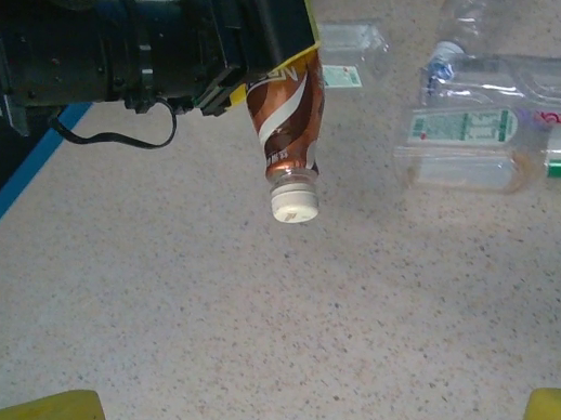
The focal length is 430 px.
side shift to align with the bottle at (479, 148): 12.5 cm right
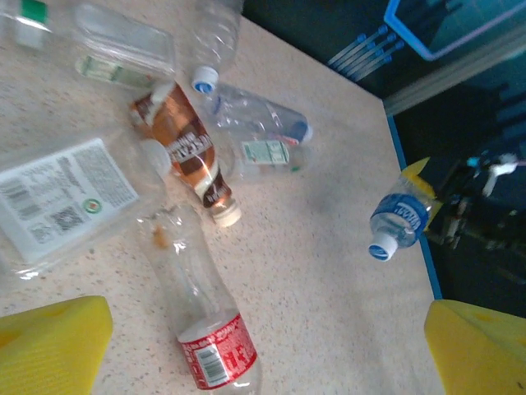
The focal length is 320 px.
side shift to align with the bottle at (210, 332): 4.8 cm left
